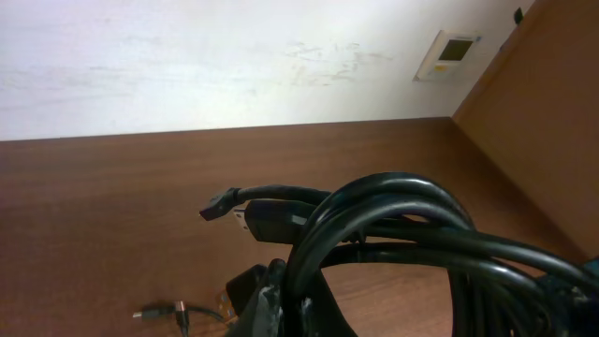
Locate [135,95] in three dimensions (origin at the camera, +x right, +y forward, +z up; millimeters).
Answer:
(-303, 555, 136)

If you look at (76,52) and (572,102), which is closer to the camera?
(76,52)

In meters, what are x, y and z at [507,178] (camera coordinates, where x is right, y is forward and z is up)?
(0.551, 0.801, -0.024)

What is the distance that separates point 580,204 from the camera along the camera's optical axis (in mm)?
673

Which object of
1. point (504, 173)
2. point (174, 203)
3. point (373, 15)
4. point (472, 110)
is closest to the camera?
point (174, 203)

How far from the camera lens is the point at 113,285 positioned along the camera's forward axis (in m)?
0.420

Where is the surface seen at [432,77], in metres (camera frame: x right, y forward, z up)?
(0.341, 0.778, 0.236)

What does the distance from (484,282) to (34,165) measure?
26.20 inches

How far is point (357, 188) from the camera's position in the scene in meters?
0.093

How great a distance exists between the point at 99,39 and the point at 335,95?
1.545ft

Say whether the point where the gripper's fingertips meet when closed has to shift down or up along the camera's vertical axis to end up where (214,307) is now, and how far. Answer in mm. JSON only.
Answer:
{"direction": "down", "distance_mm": 162}

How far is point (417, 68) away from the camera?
751 millimetres

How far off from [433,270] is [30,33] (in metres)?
0.748

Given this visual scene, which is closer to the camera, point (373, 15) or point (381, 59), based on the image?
point (373, 15)

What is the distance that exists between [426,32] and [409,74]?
10.6 centimetres

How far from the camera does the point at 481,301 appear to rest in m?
0.106

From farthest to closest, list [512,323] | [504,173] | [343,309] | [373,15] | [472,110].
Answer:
[472,110], [504,173], [373,15], [343,309], [512,323]

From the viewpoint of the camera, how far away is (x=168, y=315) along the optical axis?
0.408m

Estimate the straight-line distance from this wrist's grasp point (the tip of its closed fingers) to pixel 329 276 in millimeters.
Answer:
431

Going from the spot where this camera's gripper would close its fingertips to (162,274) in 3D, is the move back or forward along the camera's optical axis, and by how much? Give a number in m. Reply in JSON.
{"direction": "forward", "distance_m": 0.348}

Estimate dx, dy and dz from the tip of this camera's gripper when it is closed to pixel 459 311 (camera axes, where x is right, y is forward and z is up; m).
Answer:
(0.060, 0.017, -0.019)

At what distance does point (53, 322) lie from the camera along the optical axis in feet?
1.233

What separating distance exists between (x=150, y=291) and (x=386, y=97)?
0.672m

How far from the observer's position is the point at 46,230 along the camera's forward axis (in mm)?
448

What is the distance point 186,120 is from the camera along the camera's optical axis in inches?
24.92

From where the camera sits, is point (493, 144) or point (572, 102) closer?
point (572, 102)

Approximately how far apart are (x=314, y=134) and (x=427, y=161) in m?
0.297
